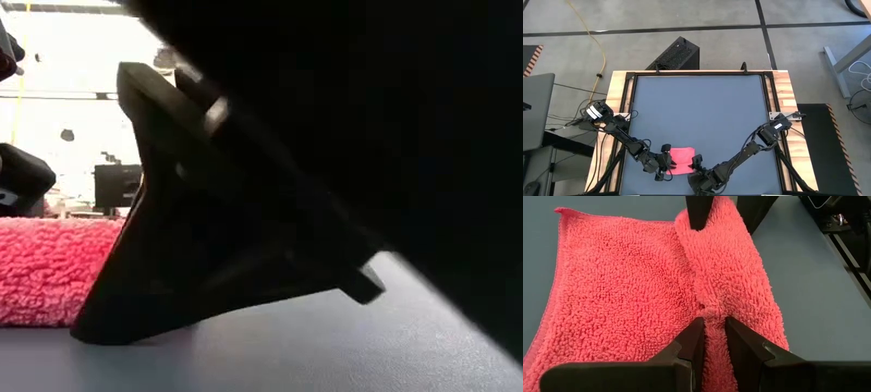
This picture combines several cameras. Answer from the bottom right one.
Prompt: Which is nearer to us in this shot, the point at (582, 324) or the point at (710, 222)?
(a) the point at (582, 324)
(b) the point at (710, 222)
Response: a

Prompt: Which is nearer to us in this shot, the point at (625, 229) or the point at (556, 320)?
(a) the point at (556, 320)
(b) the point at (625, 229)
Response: a

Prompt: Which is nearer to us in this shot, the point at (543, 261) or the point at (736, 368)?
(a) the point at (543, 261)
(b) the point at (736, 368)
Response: b

